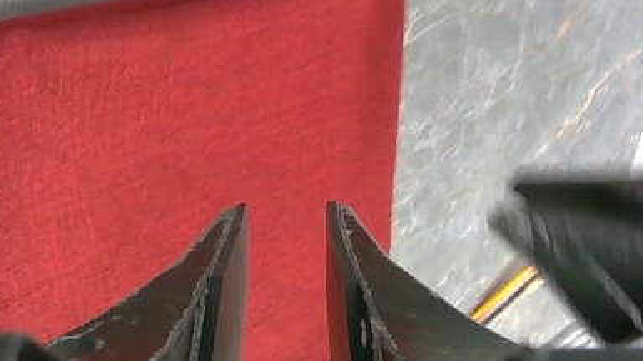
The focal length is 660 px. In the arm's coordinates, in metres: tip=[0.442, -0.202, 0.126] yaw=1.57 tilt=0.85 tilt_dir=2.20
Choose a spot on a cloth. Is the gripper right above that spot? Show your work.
Cloth: at (42, 157)
Where the gripper would land: (61, 90)
Offset right in the image ≈ -0.010 m
Offset up in the image ≈ -0.023 m
Image right, in the arm's axes = (cos(yaw), sin(yaw)) = (cos(1.57), sin(1.57)) = (0.001, 1.000)
Image up, in the arm's axes = (-sin(yaw), cos(yaw)) = (-1.000, 0.001)
Move = offset right × image right + offset up × image up = -0.010 × (0.001, 1.000) + (-0.023) × (-1.000, 0.001) = (0.023, -0.010) m
Goal = tip + move = (0.442, -0.202) + (0.023, -0.010) = (0.465, -0.212) m
Length of the move = √(0.023² + (-0.010)²) = 0.025 m
Lined up (within 0.02 m)? 0.025 ≥ 0.02, so no
